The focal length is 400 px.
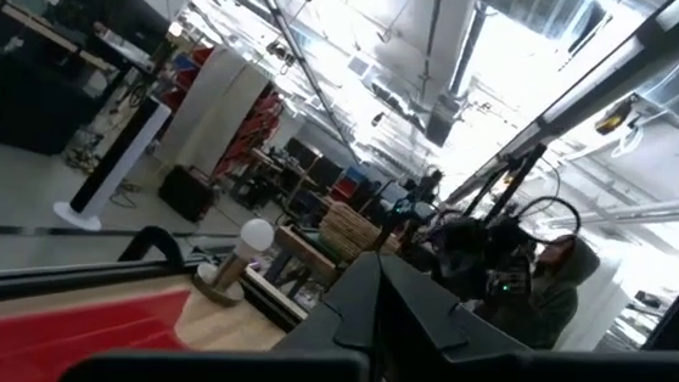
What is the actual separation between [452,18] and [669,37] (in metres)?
2.207

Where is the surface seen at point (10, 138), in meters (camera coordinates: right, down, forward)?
(-2.382, -0.382, 2.877)

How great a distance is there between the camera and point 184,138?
4.568 m

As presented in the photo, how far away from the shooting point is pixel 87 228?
256.0 cm

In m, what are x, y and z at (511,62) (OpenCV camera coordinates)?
(1.548, -1.151, 3.535)

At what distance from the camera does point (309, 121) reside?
212.71 inches

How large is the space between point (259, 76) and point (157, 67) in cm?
108.1

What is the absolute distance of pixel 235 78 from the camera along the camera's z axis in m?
4.574

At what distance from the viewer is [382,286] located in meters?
0.085

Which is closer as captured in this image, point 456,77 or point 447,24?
point 447,24

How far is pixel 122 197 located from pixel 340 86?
9.971ft

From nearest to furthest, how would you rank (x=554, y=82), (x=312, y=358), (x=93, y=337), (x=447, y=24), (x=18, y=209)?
(x=312, y=358), (x=93, y=337), (x=18, y=209), (x=554, y=82), (x=447, y=24)

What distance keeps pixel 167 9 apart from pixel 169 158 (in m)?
1.623

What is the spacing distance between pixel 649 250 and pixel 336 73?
421.7 centimetres

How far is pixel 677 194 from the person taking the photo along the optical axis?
3.448 m

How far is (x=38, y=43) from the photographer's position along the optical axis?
298.4 cm

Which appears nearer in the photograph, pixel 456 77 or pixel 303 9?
pixel 456 77

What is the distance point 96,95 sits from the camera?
355.0 cm

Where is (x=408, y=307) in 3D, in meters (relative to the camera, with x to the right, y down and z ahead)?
(0.013, 0.022, 0.073)

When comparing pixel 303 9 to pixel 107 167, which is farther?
pixel 303 9

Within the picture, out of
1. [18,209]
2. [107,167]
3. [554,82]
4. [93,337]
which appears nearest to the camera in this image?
[93,337]

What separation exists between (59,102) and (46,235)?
4.332ft

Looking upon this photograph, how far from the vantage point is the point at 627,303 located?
4.304 m
